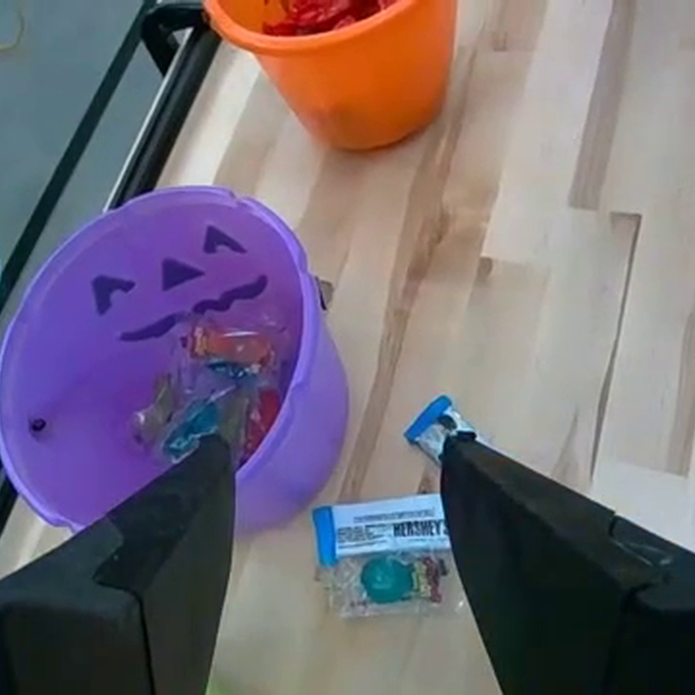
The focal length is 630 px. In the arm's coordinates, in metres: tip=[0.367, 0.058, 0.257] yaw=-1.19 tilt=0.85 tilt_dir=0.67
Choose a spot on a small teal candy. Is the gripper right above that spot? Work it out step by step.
Small teal candy: at (385, 580)
Spot straight below the gripper: (455, 592)
Offset right in the image ≈ -0.036 m
Offset up in the image ≈ 0.008 m
Image right, in the arm's axes = (cos(yaw), sin(yaw)) = (cos(-1.19), sin(-1.19)) = (0.372, -0.928)
Image up, in the arm's axes = (-sin(yaw), cos(yaw)) = (0.928, 0.372)
Move = offset right × image right + offset up × image up = -0.036 × (0.372, -0.928) + 0.008 × (0.928, 0.372) = (-0.006, 0.036) m
New position = tip + move = (0.367, 0.058) + (-0.006, 0.036) = (0.361, 0.094) m
Length of the move = √((-0.006)² + 0.036²) = 0.036 m
Lined up (within 0.02 m)? 0.036 ≥ 0.02, so no
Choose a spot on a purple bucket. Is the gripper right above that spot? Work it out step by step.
Purple bucket: at (166, 348)
Spot straight below the gripper: (455, 592)
Offset right in the image ≈ -0.168 m
Offset up in the image ≈ 0.158 m
Image right, in the arm's axes = (cos(yaw), sin(yaw)) = (cos(-1.19), sin(-1.19)) = (0.372, -0.928)
Image up, in the arm's axes = (-sin(yaw), cos(yaw)) = (0.928, 0.372)
Move = offset right × image right + offset up × image up = -0.168 × (0.372, -0.928) + 0.158 × (0.928, 0.372) = (0.084, 0.215) m
New position = tip + move = (0.367, 0.058) + (0.084, 0.215) = (0.451, 0.273) m
Length of the move = √(0.084² + 0.215²) = 0.231 m
Lined up (within 0.02 m)? 0.231 ≥ 0.02, so no
